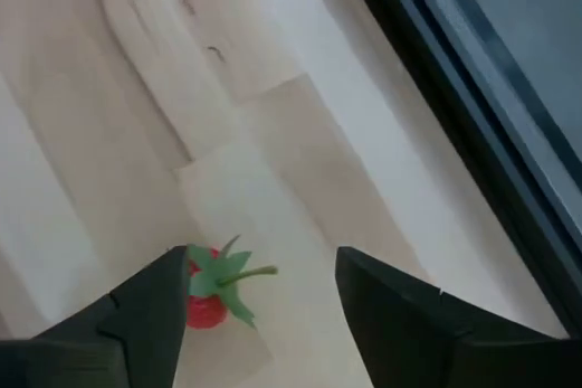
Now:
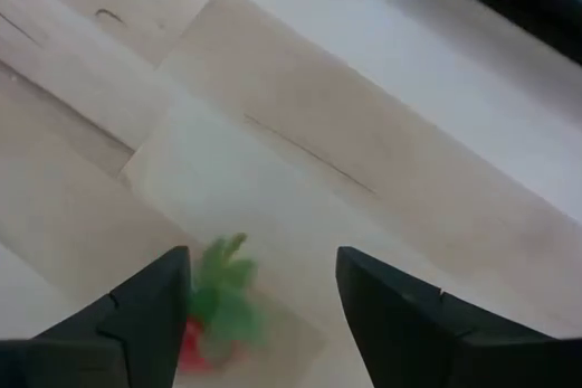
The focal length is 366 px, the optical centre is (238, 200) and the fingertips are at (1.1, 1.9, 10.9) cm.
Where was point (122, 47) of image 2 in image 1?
[216, 81]
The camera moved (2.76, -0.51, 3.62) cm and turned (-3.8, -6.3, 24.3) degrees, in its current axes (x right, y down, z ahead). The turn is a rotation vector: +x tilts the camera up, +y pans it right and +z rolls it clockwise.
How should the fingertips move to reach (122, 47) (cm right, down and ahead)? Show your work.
Same point in image 1: (216, 81)
Lens distortion: small
Corrected for the turn = (216, 81) rotated by (3.8, 6.3, -24.3) degrees = (202, 67)
Parallax in x = 202 - 122 = 80 px
Pixels from centre = 202 - 238 = -36 px
Depth = (focal length · move right - pixels from centre · move ahead) / parallax = (366 · 2.76 - (-36) · 3.62) / 80 = (1010.16 - (-130.32)) / 80 = 1140.48 / 80 = 14.3 cm
Right of the camera = (x - centre x) · depth / focal length = (122 - 238) · 14.3 / 366 = -4.5 cm
Down from the camera = (y - centre y) · depth / focal length = (47 - 200) · 14.3 / 366 = -6.0 cm
From the fingertips = (right, down, depth) - fingertips = (-4.5, -6.0, 14.3) - (1.1, 1.9, 10.9) = (-5.6, -7.9, 3.4) cm
Would closing now pinch that exact spot? no
